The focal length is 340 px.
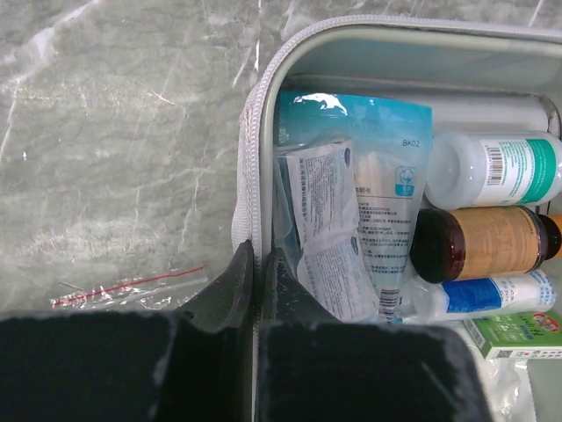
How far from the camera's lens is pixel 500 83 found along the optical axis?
20.1cm

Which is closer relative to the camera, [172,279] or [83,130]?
[83,130]

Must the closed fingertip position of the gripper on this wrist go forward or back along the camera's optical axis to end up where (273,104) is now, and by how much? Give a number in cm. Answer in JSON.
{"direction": "back", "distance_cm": 2.3}

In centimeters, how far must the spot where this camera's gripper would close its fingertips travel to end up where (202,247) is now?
7.5

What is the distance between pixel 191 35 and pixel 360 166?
0.391ft

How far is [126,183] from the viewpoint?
197 mm

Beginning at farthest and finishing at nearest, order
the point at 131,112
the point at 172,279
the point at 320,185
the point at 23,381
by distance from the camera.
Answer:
1. the point at 172,279
2. the point at 131,112
3. the point at 320,185
4. the point at 23,381

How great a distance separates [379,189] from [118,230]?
0.505 ft

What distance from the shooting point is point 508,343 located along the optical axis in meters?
0.210

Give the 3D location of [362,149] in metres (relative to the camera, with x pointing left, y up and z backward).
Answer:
(-0.046, 0.036, -0.191)

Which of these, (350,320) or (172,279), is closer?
(350,320)

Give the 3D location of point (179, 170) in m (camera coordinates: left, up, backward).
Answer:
(0.059, 0.025, -0.202)

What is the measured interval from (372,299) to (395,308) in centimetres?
2.9

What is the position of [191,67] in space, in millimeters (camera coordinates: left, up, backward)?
(50, 82, -193)

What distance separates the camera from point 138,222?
202 millimetres

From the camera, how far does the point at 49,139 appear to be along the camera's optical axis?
186 mm

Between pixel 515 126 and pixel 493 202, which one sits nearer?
pixel 493 202

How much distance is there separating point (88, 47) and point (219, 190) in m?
0.103

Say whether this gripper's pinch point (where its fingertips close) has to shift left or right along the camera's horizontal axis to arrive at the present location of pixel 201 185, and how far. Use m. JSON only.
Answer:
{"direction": "left", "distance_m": 0.041}

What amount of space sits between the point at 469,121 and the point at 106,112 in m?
0.217

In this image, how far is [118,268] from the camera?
0.205 metres

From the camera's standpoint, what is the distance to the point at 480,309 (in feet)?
0.684

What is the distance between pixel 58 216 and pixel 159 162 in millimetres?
65

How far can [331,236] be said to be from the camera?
0.594 feet

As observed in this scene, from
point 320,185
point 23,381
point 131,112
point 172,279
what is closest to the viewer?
point 23,381

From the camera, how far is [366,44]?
14.1 cm

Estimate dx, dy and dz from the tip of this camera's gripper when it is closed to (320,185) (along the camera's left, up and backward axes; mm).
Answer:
(-26, 32, -21)
